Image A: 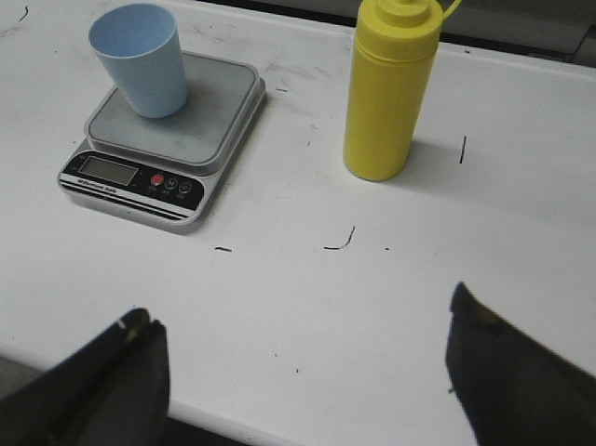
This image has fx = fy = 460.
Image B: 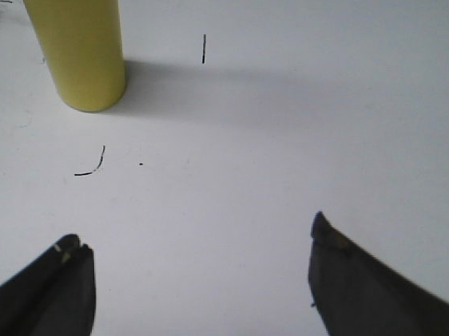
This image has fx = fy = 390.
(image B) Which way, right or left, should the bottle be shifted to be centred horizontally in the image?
right
